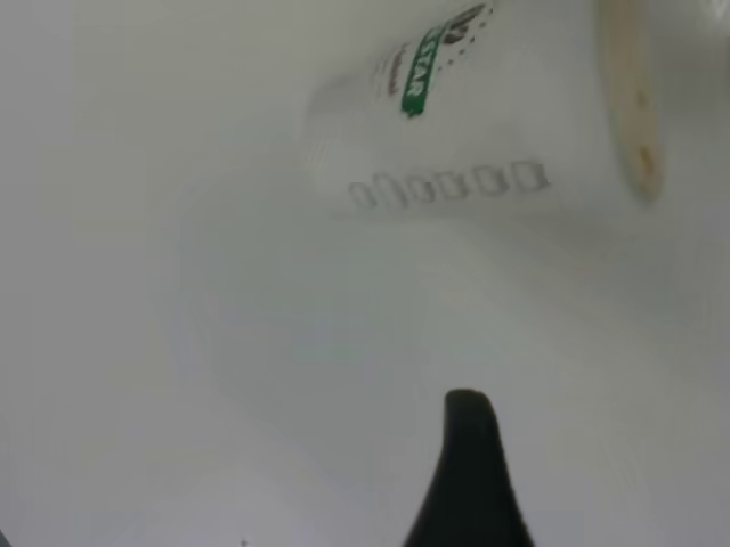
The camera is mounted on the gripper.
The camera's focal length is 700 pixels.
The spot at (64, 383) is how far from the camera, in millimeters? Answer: 456
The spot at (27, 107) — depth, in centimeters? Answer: 40.5
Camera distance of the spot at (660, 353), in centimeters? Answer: 31.0
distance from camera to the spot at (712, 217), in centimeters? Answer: 28.8
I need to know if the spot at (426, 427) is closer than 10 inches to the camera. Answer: no
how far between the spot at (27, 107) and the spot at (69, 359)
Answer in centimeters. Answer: 15.6
